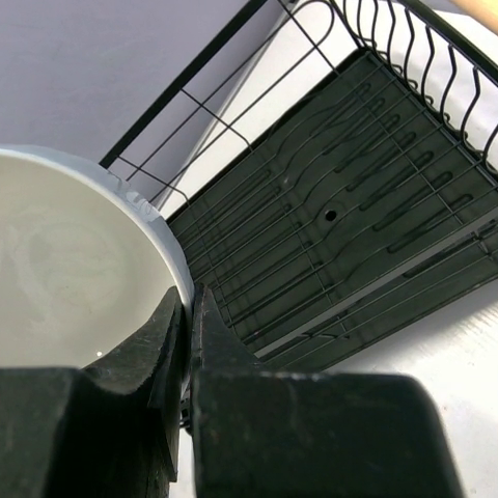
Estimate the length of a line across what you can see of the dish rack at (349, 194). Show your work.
Physical span ≈ 34.2 cm
Edges: (231, 21), (448, 302)
Span in pixels = √((448 − 231)² + (302 − 21)²) = 355 px
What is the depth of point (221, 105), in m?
0.673
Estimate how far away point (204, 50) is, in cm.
42.6
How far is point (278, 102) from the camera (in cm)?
56.4
